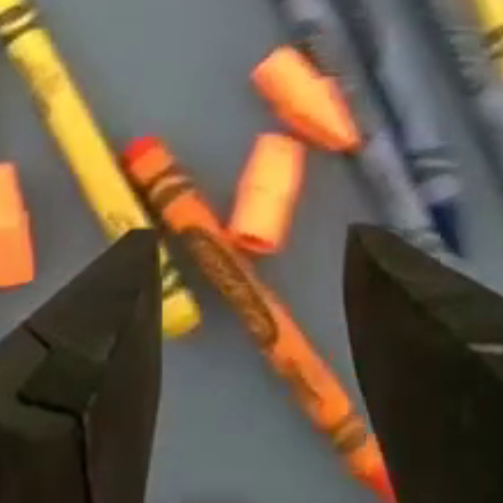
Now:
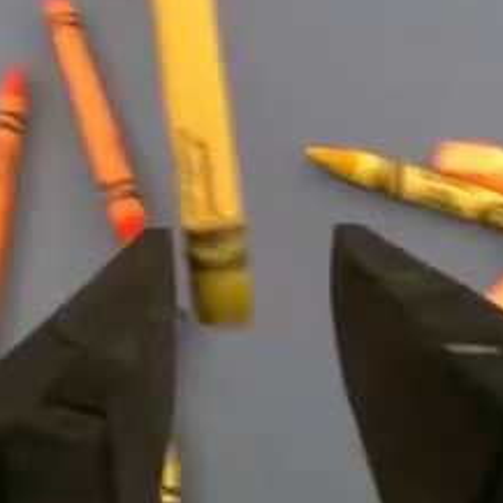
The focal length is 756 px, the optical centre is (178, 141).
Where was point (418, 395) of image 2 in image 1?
on the gripper
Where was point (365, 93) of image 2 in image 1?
out of view
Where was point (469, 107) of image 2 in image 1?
out of view
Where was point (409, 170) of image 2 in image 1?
out of view
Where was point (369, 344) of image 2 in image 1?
on the gripper
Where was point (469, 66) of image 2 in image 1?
out of view
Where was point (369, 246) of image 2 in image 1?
on the gripper
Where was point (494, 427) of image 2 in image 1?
on the gripper
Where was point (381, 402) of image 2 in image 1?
on the gripper
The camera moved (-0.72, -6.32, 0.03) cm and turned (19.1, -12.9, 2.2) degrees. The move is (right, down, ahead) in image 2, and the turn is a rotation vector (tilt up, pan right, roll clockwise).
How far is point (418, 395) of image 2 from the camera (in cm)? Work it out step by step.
Same point in image 1: it moves with the camera, so can't triangulate
Estimated depth ≈ 7.6 cm
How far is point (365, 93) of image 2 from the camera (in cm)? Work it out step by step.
Same point in image 1: out of view, so can't triangulate
Estimated depth ≈ 21.2 cm
